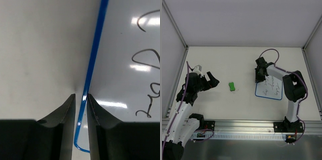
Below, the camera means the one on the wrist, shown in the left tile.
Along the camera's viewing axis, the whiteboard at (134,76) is 134mm out.
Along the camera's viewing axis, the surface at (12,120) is 35mm out.
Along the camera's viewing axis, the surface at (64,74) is 146mm out.
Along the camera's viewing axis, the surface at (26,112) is 197mm out.
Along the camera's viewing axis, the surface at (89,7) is 107mm out.
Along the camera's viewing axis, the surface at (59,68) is 143mm out.
